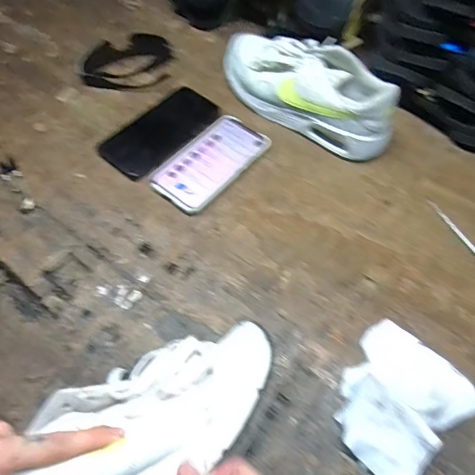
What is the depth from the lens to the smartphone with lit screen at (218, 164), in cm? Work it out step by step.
Edge pixels: (169, 201), (249, 128)
Real span across the line of sight ≈ 14.1 cm
Span in the image = √((249 - 169)² + (201 - 128)²) = 108 px
Focal length ≈ 400 px
Distance from the camera = focal length × real span / span in the image = 400 × 14.1 / 108 = 52.2 cm
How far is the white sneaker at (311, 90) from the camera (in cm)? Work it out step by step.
Edge pixels: (226, 46), (393, 132)
Real span across the line of sight ≈ 25.9 cm
Span in the image = √((393 - 226)² + (132 - 46)²) = 188 px
Distance from the camera = focal length × real span / span in the image = 400 × 25.9 / 188 = 55.1 cm
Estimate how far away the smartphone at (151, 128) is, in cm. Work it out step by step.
Edge pixels: (113, 166), (209, 100)
Real span across the line of sight ≈ 16.1 cm
Span in the image = √((209 - 113)² + (166 - 100)²) = 116 px
Distance from the camera = focal length × real span / span in the image = 400 × 16.1 / 116 = 55.5 cm
